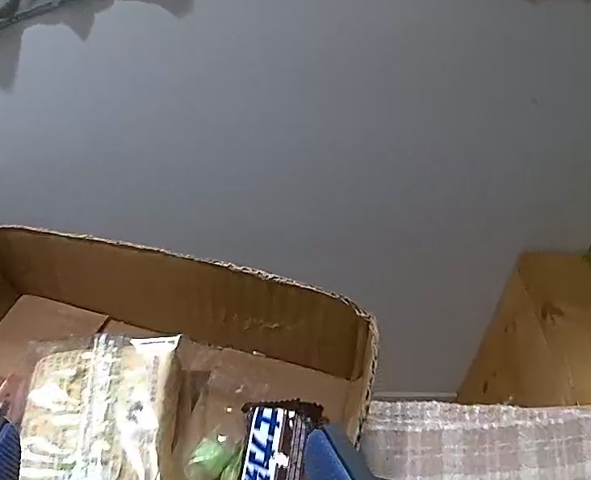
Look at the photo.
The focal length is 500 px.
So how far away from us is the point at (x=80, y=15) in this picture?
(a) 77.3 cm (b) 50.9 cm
(b)
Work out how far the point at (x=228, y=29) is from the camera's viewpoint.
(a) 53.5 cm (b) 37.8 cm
(a)
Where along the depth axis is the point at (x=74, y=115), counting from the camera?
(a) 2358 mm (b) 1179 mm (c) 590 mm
(c)
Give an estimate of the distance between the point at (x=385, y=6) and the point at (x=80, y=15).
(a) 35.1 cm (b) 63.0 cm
(a)
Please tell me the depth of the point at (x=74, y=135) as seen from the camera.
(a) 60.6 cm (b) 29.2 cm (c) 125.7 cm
(a)
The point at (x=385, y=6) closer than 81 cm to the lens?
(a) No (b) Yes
(b)
